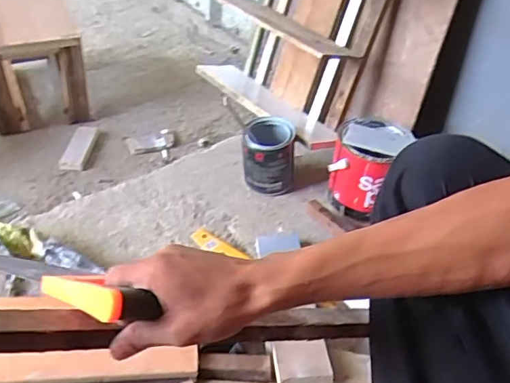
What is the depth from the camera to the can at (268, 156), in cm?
109.6
